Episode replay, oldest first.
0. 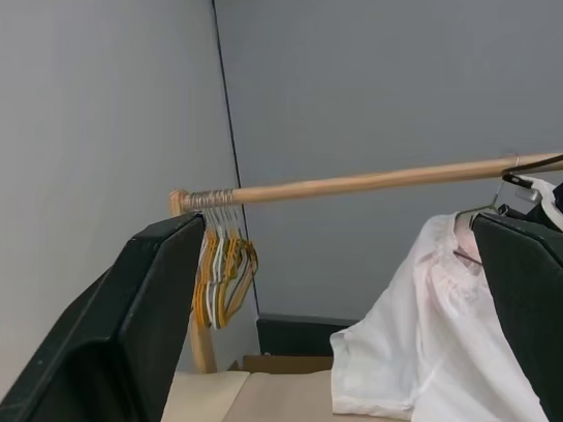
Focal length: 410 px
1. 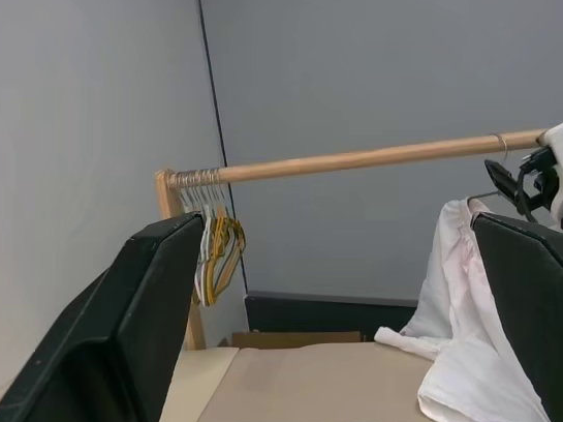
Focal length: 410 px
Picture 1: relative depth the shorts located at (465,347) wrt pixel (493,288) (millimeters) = 487
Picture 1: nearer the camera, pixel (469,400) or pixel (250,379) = pixel (469,400)
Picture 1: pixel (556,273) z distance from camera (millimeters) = 71
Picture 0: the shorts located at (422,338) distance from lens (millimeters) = 528
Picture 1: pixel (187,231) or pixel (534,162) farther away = pixel (534,162)
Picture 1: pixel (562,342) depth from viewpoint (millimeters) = 69
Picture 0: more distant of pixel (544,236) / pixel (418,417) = pixel (418,417)
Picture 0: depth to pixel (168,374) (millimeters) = 81
